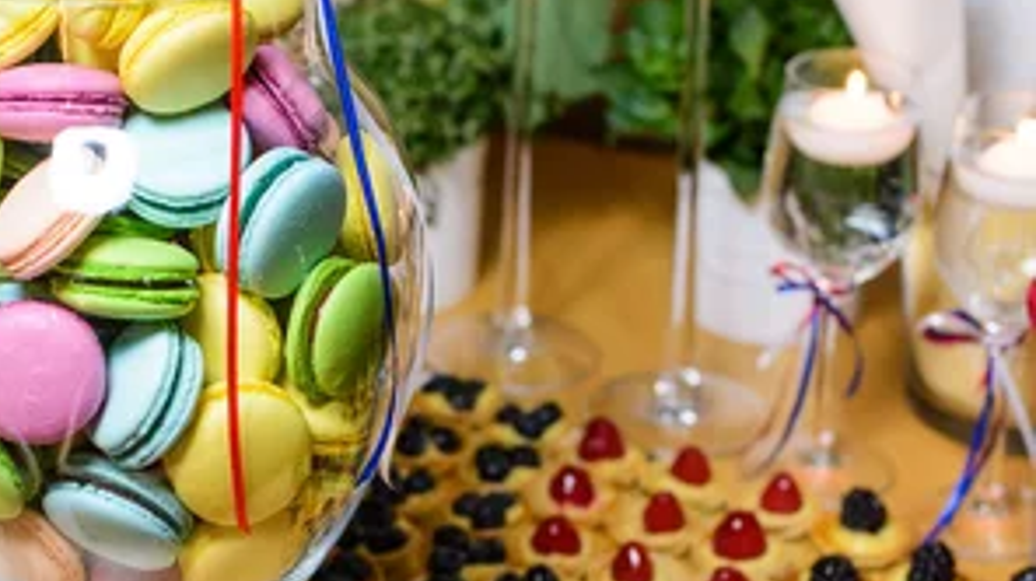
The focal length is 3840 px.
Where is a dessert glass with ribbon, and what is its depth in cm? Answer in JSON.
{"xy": [134, 253], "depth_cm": 112.9}
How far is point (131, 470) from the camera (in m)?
1.154
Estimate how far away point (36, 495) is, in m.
1.172
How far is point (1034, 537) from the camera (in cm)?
151.7
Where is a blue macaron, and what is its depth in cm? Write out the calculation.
Location: (117, 512)
Endpoints: (54, 481), (180, 544)
Size in pixels = sqrt((180 - 54)**2 + (544 - 481)**2) = 141 px
Physical size ~ 4.2 cm
Distance = focal length * physical size / size in pixels = 3840 * 4.2 / 141 = 114.4 cm
